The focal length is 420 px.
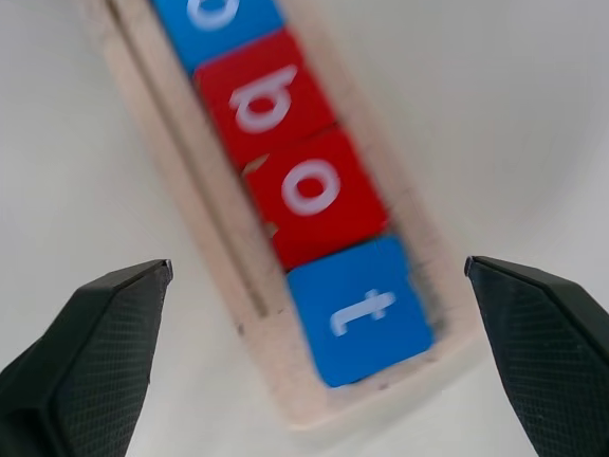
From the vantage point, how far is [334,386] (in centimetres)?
11.1

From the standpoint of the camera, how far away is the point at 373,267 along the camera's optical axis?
4.55 inches

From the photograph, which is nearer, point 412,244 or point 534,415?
point 534,415

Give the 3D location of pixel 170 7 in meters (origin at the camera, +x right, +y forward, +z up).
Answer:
(-0.041, 0.130, 0.068)

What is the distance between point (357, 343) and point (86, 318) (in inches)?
2.72

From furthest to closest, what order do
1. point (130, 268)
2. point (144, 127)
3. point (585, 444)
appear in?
point (144, 127), point (130, 268), point (585, 444)

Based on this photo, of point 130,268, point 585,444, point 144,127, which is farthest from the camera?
point 144,127

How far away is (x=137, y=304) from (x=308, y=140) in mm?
67

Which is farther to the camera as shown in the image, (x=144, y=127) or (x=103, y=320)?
(x=144, y=127)

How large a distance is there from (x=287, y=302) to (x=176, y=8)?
9.6cm

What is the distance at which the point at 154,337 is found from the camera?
9.2cm

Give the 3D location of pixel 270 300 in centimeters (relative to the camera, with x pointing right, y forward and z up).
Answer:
(-1.0, 12.2, -2.1)

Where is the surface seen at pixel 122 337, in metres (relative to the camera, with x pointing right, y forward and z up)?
(-0.032, 0.073, -0.019)

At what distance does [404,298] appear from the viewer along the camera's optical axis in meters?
0.114

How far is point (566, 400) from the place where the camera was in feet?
0.221

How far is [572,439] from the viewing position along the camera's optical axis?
6.6cm

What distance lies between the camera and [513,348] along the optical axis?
82 millimetres

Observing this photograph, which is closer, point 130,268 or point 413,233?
point 130,268

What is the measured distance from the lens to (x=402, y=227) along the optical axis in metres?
0.135

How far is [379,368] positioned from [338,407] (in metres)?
0.024

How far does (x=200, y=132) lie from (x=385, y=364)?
0.087 m

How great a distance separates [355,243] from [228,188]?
0.137 ft

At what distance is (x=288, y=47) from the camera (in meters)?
0.127
